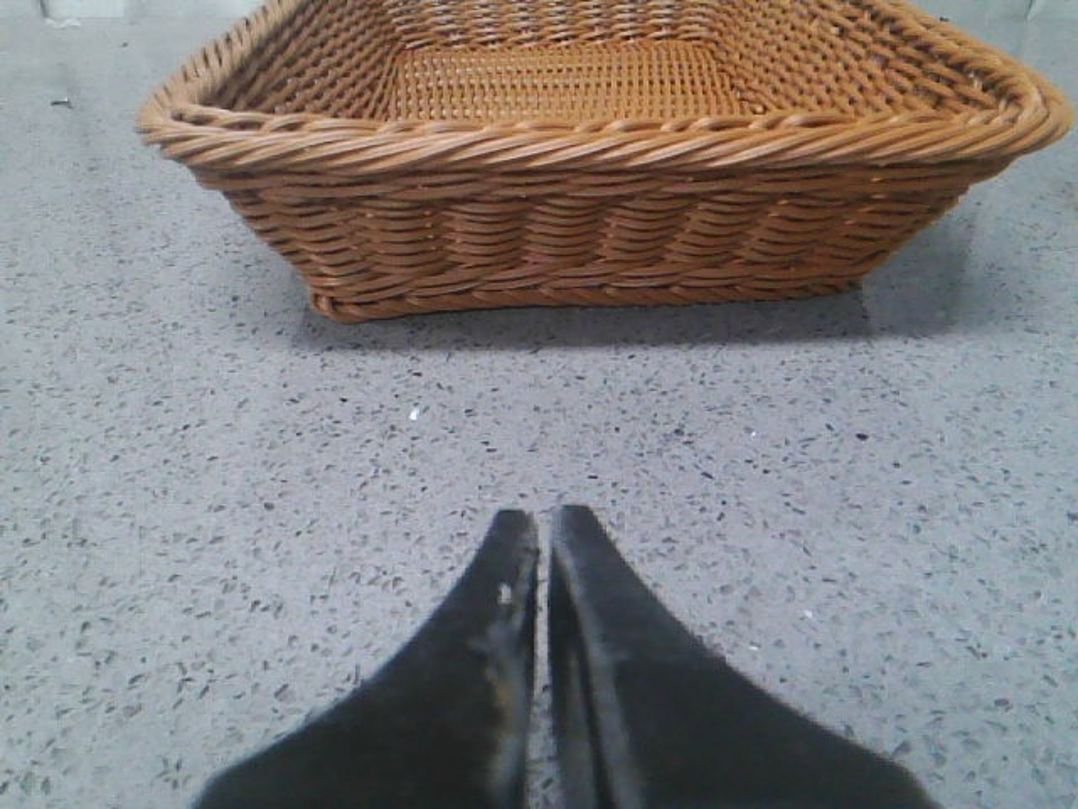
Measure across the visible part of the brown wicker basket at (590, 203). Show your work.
Real size ~ 20.5 cm
Edge pixels: (174, 160), (1014, 160)
Apparent size = 1014 - 174 = 840 px
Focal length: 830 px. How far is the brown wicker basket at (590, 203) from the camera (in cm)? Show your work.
Distance = focal length * real size / apparent size = 830 * 20.5 / 840 = 20.3 cm
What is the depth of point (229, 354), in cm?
24.2
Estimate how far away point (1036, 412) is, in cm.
21.6
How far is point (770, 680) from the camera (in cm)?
15.3
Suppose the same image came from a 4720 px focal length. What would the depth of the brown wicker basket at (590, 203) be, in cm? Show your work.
Distance = focal length * real size / apparent size = 4720 * 20.5 / 840 = 115.2 cm
